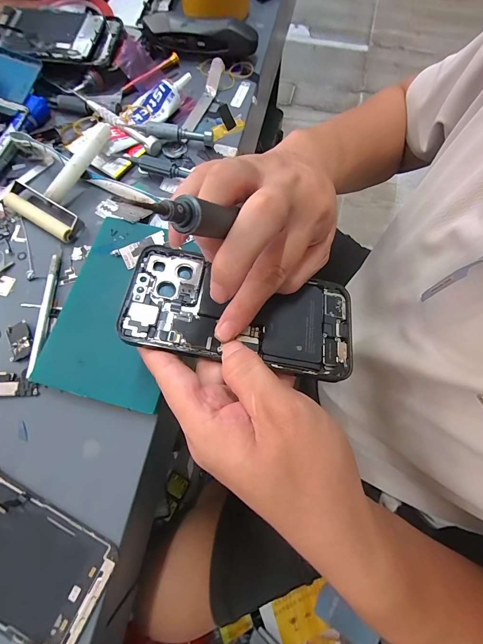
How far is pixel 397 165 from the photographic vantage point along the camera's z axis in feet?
1.217

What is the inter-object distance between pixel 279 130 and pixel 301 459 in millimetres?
946

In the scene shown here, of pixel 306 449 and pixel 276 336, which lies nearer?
pixel 306 449

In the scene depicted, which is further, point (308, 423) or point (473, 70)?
point (473, 70)

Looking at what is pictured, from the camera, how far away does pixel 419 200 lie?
0.277 m

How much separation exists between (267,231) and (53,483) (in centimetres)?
24.8

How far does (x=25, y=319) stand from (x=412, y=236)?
353mm

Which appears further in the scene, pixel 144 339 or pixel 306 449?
pixel 144 339

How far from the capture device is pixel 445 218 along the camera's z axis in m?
0.228

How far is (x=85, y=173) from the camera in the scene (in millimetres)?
326

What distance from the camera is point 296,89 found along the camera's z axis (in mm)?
1415

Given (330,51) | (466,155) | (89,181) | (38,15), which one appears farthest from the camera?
(330,51)

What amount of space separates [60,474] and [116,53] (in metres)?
0.457

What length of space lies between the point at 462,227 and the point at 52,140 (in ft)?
1.364

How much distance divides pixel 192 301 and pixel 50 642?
0.245 metres

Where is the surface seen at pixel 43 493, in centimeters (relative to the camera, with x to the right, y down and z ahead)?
(-15.2, 13.1, 23.4)

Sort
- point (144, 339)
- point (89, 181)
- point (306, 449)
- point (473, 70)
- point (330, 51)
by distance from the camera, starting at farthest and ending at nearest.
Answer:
point (330, 51)
point (89, 181)
point (473, 70)
point (144, 339)
point (306, 449)

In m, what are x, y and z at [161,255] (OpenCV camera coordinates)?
(-0.060, -0.050, 0.227)

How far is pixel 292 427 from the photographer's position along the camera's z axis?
15.2 centimetres

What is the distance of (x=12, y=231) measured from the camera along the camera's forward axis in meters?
0.311

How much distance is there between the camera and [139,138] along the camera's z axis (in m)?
0.339

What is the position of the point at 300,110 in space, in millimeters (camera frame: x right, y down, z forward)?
(264, -946, 1359)

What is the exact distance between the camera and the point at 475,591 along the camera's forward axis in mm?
208
